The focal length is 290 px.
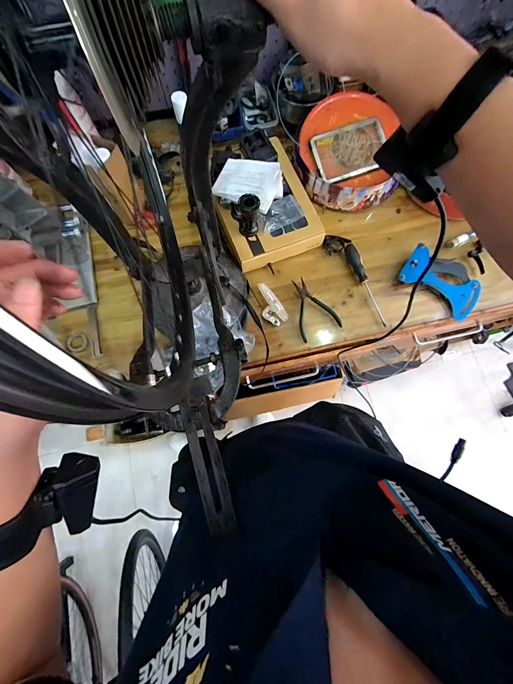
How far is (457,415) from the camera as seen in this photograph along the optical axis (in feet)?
4.95

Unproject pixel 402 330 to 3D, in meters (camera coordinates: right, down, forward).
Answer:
(0.370, -0.030, 0.721)

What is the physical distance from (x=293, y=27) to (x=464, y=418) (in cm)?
180.3

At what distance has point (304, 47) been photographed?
0.698 feet

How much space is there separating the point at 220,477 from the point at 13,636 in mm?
191

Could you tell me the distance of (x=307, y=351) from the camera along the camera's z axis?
0.70 meters

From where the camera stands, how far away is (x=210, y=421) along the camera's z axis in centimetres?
30.4

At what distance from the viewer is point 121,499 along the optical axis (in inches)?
51.38

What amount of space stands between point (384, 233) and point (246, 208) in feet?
1.28

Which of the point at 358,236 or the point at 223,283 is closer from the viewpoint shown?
the point at 223,283

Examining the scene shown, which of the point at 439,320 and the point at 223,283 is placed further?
the point at 439,320

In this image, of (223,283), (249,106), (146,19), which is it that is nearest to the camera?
(223,283)

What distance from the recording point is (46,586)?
24.9cm

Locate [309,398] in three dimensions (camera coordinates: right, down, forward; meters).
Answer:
(0.199, 0.209, 1.056)

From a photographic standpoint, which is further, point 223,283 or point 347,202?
point 347,202

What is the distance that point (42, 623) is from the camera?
0.799ft

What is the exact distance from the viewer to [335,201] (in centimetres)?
74.2

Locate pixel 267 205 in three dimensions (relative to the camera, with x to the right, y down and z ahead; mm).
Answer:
(28, -322, 672)

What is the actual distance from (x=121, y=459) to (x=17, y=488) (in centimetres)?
128.4

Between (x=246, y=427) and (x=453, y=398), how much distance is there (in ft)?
3.69

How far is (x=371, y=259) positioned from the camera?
0.77 metres

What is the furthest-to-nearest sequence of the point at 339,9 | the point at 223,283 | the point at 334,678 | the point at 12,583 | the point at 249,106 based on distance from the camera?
1. the point at 249,106
2. the point at 223,283
3. the point at 12,583
4. the point at 339,9
5. the point at 334,678

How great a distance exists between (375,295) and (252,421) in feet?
2.81
